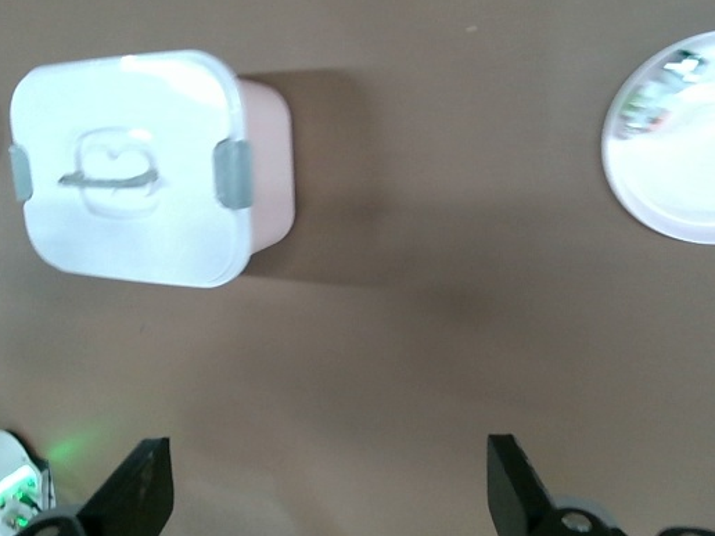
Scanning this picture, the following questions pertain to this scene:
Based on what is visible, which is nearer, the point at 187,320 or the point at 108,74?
the point at 108,74

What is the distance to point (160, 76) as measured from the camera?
20.71 inches

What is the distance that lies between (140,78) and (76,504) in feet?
2.83

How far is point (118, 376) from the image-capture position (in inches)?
35.00

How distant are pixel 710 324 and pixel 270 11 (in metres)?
0.58

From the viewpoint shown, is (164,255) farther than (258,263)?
No

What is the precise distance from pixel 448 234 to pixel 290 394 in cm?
32.1

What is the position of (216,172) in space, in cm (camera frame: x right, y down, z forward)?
(-13.6, -9.3, 51.9)

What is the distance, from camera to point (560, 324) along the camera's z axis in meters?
0.57

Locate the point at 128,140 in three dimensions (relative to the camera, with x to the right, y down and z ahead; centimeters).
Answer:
(-24.2, -13.5, 56.3)

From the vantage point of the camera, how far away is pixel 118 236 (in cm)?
60.0

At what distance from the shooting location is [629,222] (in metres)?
0.52

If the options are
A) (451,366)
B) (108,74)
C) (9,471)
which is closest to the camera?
(108,74)

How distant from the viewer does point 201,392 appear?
0.82 m

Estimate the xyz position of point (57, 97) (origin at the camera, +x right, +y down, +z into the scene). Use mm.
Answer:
(-332, -189, 588)

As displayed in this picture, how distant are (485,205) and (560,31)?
0.606 ft

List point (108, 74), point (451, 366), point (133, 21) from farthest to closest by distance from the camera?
point (133, 21) > point (451, 366) > point (108, 74)

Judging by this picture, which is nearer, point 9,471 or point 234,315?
point 234,315

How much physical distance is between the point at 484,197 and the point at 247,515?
0.61 m

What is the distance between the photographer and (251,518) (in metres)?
0.83

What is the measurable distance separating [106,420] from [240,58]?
0.66 m

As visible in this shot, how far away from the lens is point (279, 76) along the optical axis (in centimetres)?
64.2

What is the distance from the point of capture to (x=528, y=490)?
4.67 inches
